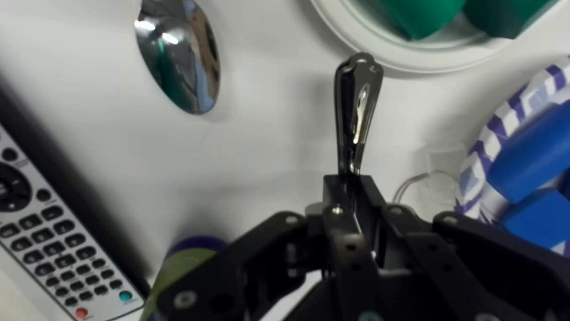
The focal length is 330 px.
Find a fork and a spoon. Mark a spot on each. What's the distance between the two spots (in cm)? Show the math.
Fork: pixel (360, 107), depth ≈ 15.2 cm
Spoon: pixel (181, 56), depth ≈ 15.2 cm
Gap in the image plane ≈ 8.7 cm
Depth gap = 15.2 - 15.2 = 0.0 cm
Straight-line distance = sqrt(gap in the image plane^2 + depth gap^2) = sqrt(8.7^2 + 0.0^2) = 8.7 cm
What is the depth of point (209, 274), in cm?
9.2
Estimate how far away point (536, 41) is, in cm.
19.0
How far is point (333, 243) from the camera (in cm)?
10.0
